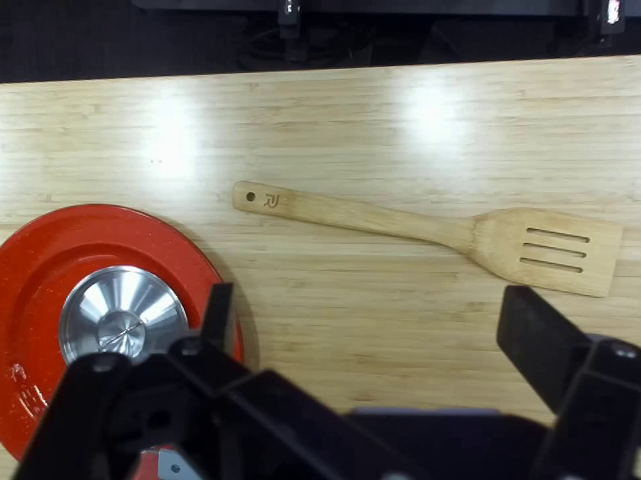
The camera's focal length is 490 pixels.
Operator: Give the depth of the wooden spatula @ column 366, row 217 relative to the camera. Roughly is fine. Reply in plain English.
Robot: I'd say 407 mm.
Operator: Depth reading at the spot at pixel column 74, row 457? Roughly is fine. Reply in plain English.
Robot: Maybe 78 mm.
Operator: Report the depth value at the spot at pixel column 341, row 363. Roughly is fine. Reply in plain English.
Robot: About 418 mm.
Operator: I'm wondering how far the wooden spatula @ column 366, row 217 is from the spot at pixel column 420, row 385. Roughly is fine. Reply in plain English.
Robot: About 146 mm, straight-line.
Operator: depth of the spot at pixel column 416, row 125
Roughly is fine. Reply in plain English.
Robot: Approximately 408 mm.
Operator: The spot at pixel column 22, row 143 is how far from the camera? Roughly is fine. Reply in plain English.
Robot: Approximately 433 mm.
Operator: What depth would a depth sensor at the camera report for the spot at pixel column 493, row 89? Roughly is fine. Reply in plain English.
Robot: About 403 mm.
